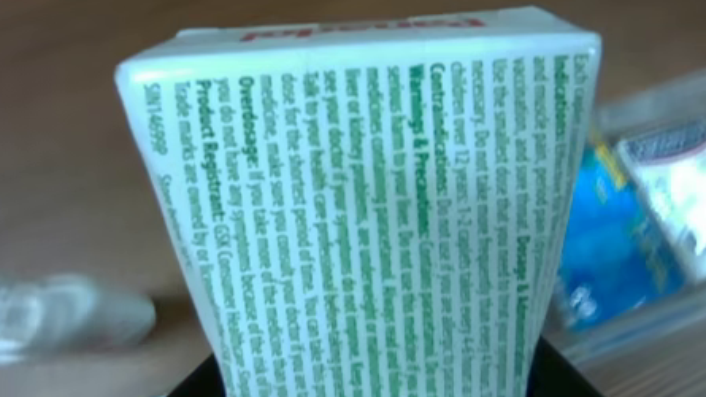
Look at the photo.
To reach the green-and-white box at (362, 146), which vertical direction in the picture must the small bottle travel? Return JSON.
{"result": "up"}
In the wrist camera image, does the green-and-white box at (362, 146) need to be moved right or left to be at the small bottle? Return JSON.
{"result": "left"}
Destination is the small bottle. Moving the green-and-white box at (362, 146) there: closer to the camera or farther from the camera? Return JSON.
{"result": "farther"}
